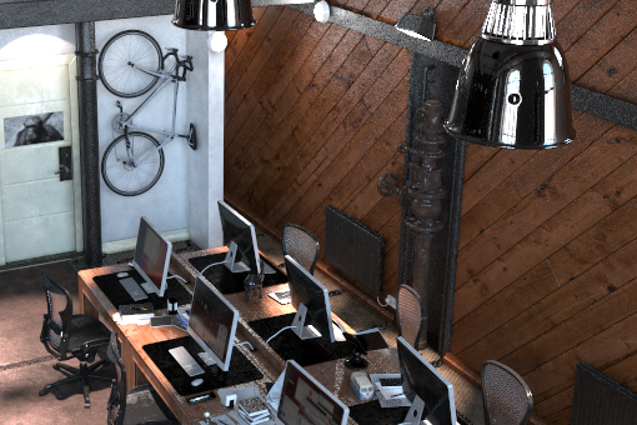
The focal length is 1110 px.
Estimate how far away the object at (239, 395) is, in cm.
808.2
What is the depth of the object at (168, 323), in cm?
909.7
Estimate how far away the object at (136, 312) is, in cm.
926.3
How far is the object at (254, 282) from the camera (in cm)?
959.0
